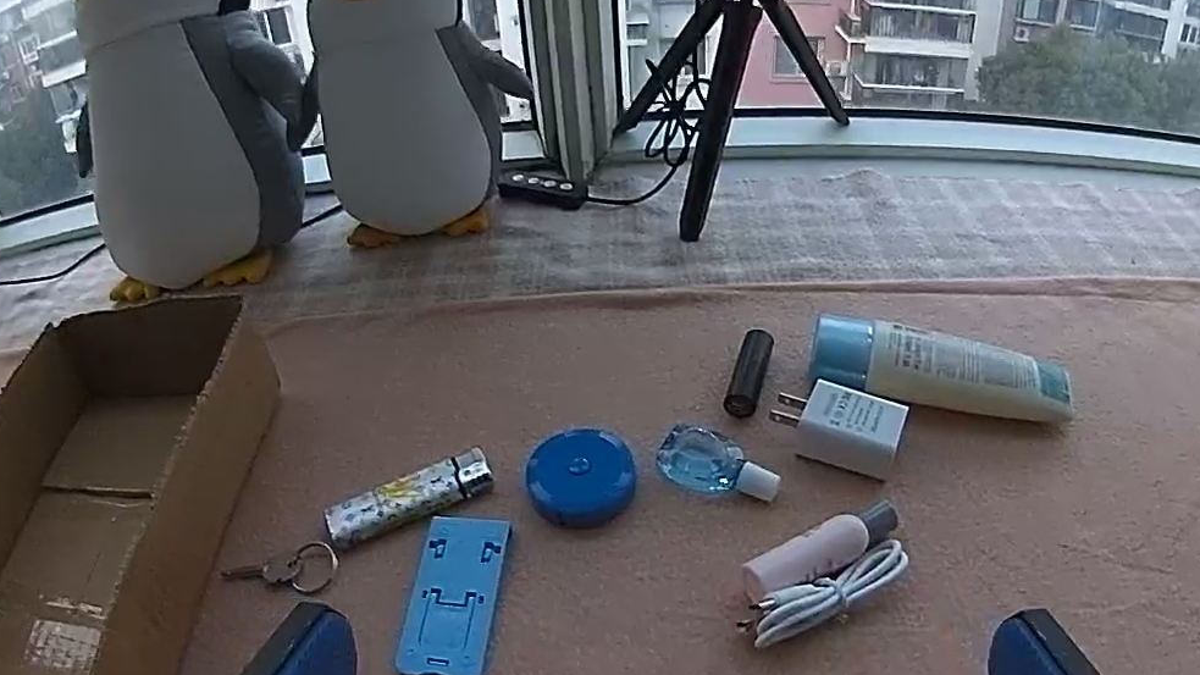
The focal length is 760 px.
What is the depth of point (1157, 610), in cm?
27.8
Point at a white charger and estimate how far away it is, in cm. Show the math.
Position in the image: (851, 429)
Opposite edges: (823, 463), (847, 387)
Span in pixels = √((847 - 823)² + (463 - 387)²) = 80 px
Actual span ≈ 3.8 cm
Distance from the camera = focal length · actual span / span in pixels = 760 · 3.8 / 80 = 36.1 cm
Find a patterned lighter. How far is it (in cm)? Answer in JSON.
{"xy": [444, 483], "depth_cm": 33.5}
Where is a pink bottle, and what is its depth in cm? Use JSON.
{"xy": [824, 549], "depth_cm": 29.8}
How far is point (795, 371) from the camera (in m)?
0.399
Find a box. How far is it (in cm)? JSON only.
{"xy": [57, 566], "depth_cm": 29.7}
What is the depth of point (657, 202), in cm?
53.8
